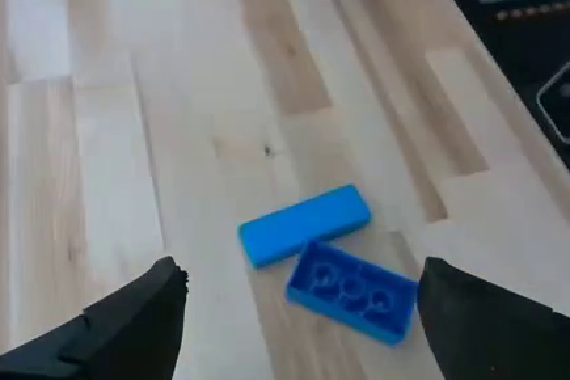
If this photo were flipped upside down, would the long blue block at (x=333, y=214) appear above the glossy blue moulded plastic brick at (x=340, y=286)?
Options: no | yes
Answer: no
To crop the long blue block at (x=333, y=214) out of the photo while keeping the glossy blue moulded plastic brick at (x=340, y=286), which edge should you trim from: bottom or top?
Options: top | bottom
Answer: top
